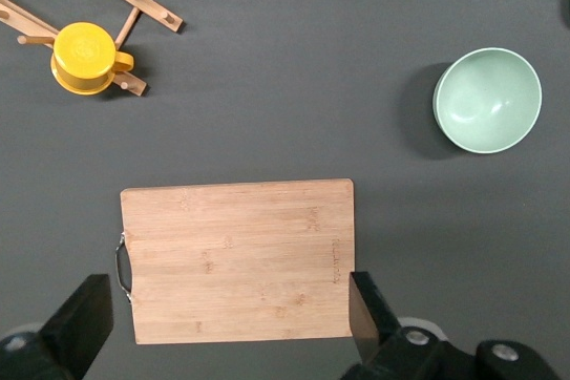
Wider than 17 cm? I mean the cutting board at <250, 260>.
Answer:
yes
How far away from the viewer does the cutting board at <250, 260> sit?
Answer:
590 mm
